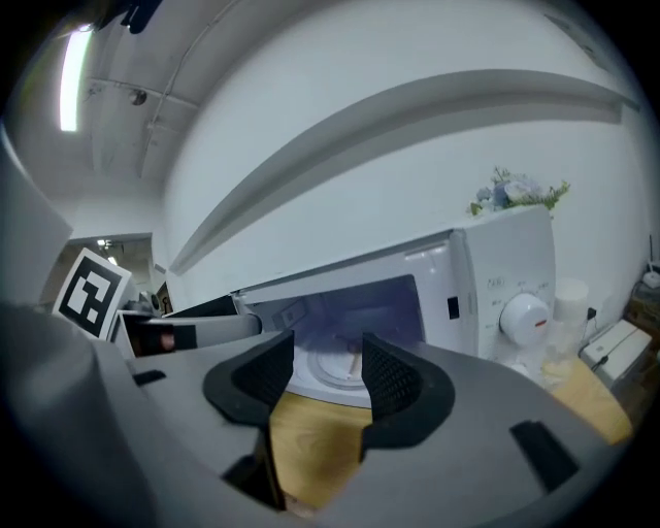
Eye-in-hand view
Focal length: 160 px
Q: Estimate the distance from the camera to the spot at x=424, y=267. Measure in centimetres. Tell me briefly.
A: The depth at the spot at x=424, y=267 is 12.8 cm.
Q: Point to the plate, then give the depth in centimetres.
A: x=333, y=368, 27.3 cm
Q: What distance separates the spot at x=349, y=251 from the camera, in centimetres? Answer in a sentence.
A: The camera sees the spot at x=349, y=251 at a depth of 64.6 cm.
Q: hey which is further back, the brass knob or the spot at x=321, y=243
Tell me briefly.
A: I can't see the brass knob here.
